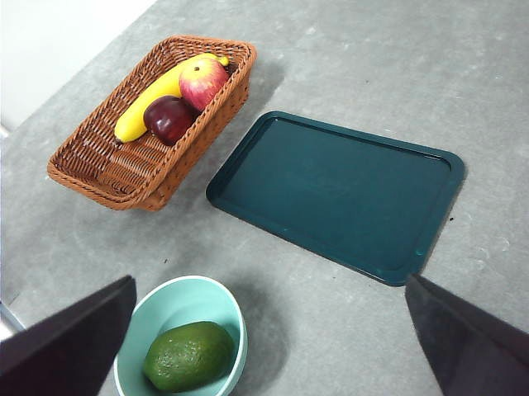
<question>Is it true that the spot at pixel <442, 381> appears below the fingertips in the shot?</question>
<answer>Yes.</answer>
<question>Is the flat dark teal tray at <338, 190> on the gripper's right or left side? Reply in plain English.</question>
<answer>For alignment with the flat dark teal tray at <338, 190>, the direction of travel is right.</answer>
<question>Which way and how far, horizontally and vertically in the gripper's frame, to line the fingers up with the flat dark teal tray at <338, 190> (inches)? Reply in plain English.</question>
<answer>In the tool frame, pointing the fingers straight at the flat dark teal tray at <338, 190> calls for a shift of 3.0 inches right and 2.9 inches down.</answer>
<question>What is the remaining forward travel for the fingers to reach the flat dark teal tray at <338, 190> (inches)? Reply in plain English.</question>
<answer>In the pointing direction, the distance still to close between the jaws and the flat dark teal tray at <338, 190> is 11.5 inches.</answer>
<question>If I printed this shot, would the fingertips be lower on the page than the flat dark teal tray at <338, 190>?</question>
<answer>Yes.</answer>
